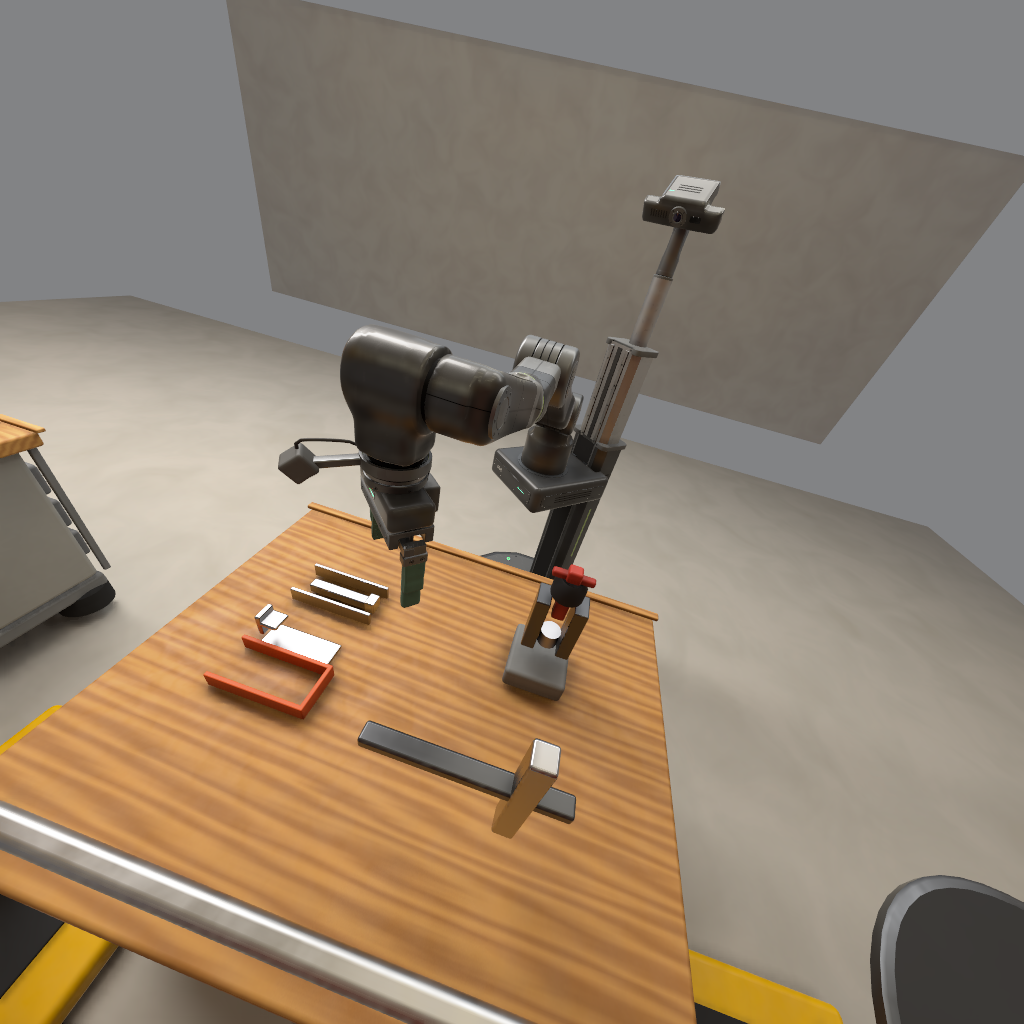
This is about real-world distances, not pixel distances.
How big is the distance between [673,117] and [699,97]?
0.894 ft

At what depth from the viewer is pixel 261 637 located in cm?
70.2

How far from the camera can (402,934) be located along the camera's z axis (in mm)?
447

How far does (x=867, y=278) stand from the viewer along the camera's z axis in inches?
173.48

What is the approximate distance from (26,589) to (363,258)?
6.097 m

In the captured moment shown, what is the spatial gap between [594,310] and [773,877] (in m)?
5.777

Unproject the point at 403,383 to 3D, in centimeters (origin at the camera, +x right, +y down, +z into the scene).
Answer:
(-8.4, -9.9, 28.0)

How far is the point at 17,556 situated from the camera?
1105 mm

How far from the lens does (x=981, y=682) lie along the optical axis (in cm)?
209.3

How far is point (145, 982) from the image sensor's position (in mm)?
798

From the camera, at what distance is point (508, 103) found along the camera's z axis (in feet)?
14.122

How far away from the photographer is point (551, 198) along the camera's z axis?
4.680 meters

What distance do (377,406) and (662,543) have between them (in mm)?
2559

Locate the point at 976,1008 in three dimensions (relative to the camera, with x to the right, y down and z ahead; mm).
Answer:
(473, 506, 370)

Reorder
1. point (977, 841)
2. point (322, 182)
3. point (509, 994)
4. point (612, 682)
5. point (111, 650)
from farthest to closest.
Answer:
point (322, 182) > point (977, 841) > point (111, 650) > point (612, 682) > point (509, 994)

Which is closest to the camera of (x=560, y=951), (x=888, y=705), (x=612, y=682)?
(x=560, y=951)

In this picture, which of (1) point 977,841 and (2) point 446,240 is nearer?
(1) point 977,841

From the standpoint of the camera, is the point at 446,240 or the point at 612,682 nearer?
the point at 612,682

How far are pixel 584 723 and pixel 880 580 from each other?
3.360 meters

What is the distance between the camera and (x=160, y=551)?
1.673 meters

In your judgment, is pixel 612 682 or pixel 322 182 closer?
pixel 612 682

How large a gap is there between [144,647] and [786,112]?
6.578m

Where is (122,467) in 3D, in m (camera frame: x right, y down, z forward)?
(-2.208, -0.252, 2.058)
